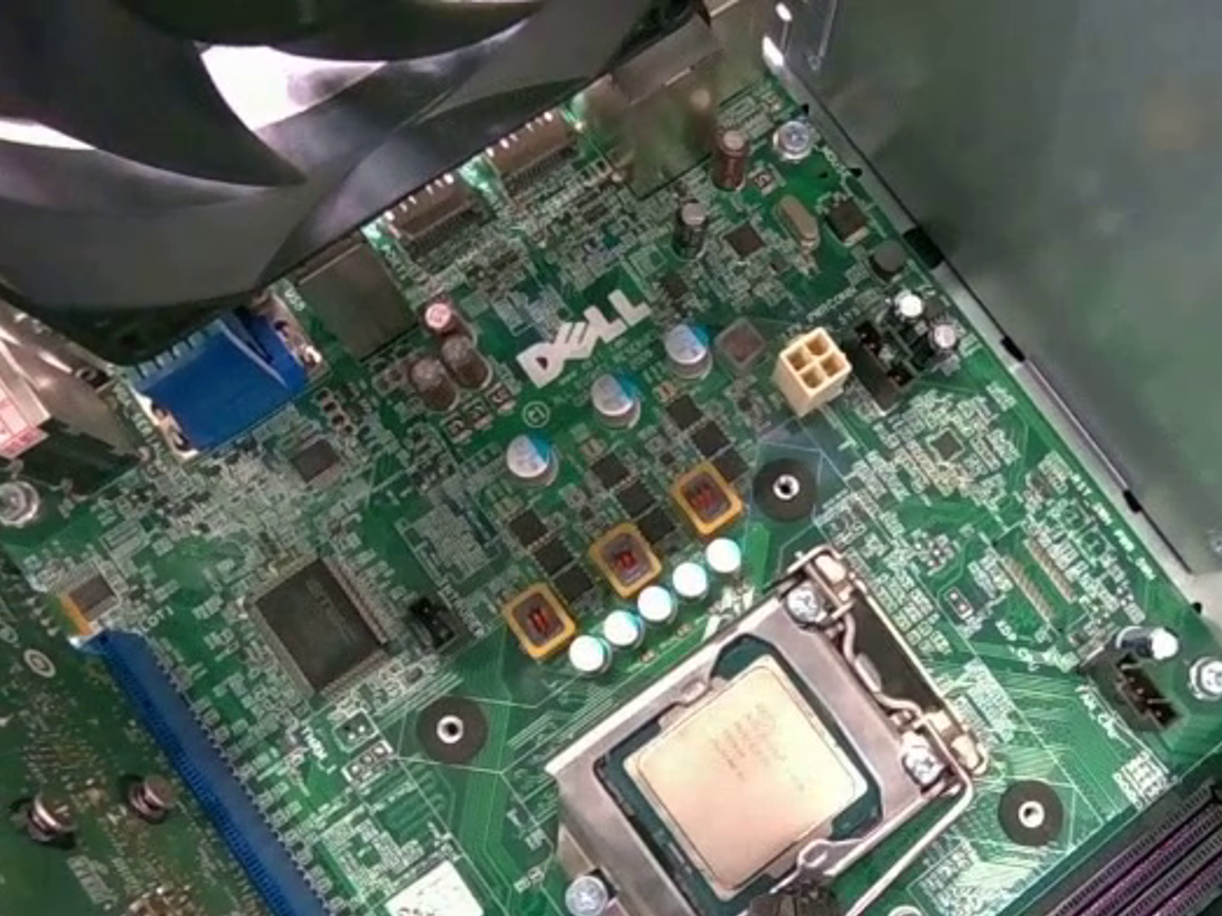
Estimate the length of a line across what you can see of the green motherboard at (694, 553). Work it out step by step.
True size ≈ 16.1 cm
Edges: (298, 863), (976, 334)
Apparent size = √((976 − 298)² + (863 − 334)²) = 860 px
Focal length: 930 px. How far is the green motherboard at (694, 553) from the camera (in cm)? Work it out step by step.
Distance from the camera = focal length × true size / apparent size = 930 × 16.1 / 860 = 17.4 cm
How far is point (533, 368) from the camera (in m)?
0.178
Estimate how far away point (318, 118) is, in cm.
12.4
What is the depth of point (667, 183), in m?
0.185
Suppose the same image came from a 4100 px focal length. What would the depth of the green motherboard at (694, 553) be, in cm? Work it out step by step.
Distance from the camera = focal length × true size / apparent size = 4100 × 16.1 / 860 = 76.8 cm
